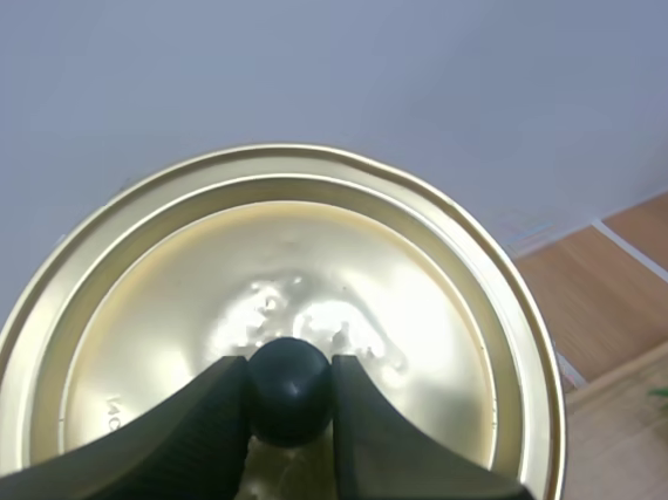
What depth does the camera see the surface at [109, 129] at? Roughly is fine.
Its depth is about 21 centimetres.
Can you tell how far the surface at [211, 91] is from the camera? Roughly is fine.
Depth: 22 centimetres.
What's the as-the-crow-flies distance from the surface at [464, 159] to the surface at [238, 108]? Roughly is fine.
Somewhere around 18 centimetres.
